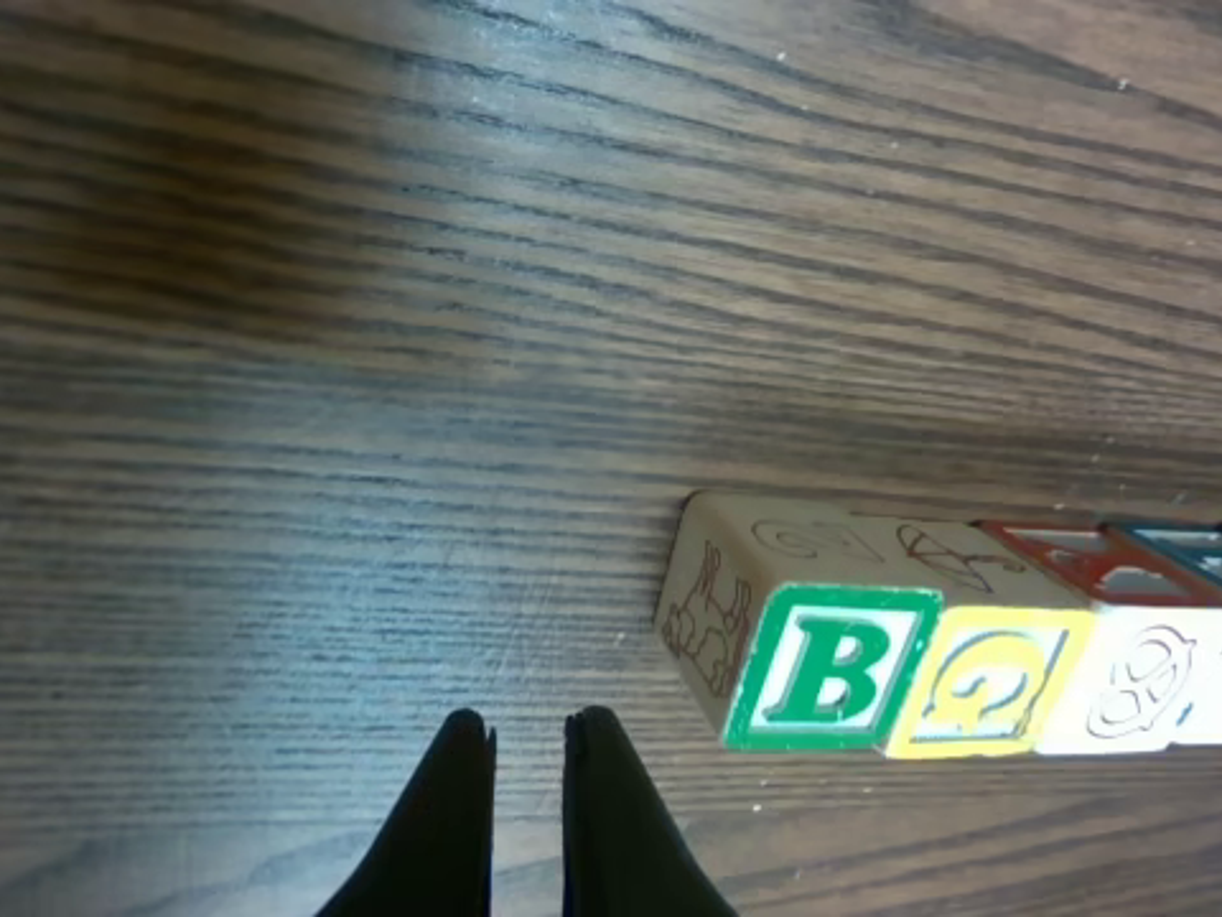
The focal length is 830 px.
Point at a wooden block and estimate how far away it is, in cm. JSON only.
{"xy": [1151, 661], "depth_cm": 13.7}
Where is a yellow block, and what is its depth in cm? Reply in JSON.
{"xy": [1004, 653], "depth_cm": 13.0}
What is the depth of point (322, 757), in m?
0.149
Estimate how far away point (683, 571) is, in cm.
14.0
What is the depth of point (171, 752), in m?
0.142
